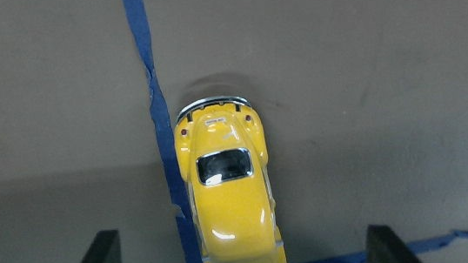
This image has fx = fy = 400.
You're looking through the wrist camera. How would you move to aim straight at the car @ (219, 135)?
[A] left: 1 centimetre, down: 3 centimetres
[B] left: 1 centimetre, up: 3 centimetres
B
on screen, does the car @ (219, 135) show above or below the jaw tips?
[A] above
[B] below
A
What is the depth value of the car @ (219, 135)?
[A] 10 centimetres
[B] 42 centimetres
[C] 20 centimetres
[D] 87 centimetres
C
